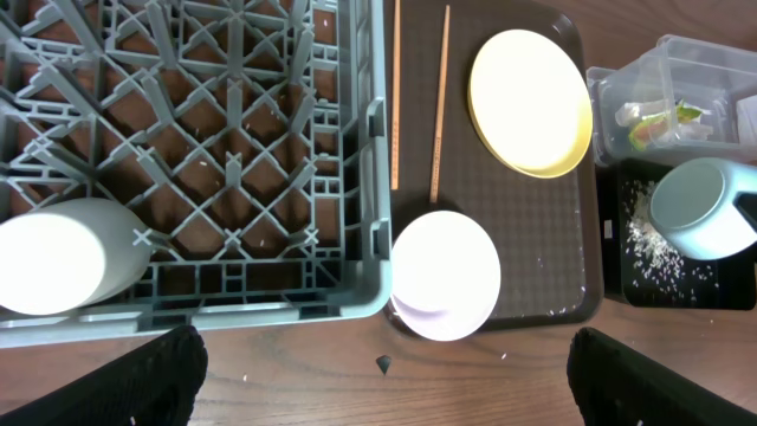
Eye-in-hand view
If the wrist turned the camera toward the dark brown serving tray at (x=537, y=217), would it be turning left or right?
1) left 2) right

2) right

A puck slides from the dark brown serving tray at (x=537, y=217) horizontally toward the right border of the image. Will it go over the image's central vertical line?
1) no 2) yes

1) no

